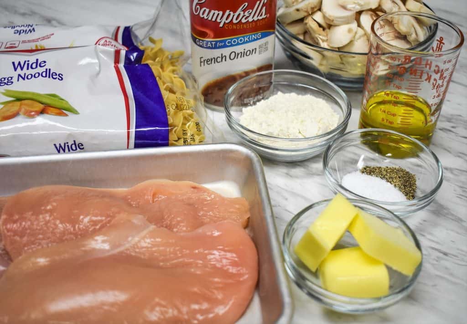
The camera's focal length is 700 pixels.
### For the log: distance between the spot at (96, 220) and the glass bowl of butter at (352, 255)?
0.154 m.

### How far into the scene is the glass bowl of flour at (287, 113), counting from the camera?
0.510 m.

### Distance of the yellow butter cube at (325, 232) from the lens?
0.404 m.

